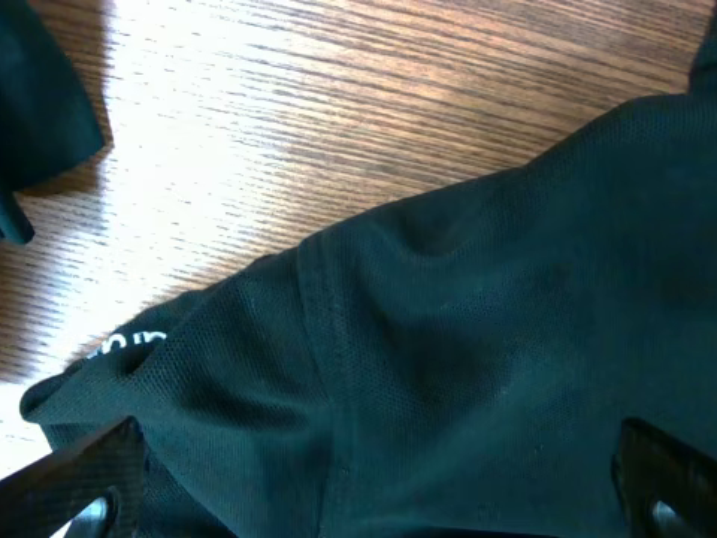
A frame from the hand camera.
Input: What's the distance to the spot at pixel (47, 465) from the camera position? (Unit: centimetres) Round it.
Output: 7 centimetres
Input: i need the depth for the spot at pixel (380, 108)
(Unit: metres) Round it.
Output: 0.13 metres
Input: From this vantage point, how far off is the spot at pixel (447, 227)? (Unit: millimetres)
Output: 122 millimetres
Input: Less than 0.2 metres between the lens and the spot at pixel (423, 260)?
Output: yes
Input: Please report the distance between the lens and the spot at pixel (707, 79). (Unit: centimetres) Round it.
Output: 12 centimetres
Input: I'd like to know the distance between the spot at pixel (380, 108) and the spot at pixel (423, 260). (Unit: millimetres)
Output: 41 millimetres
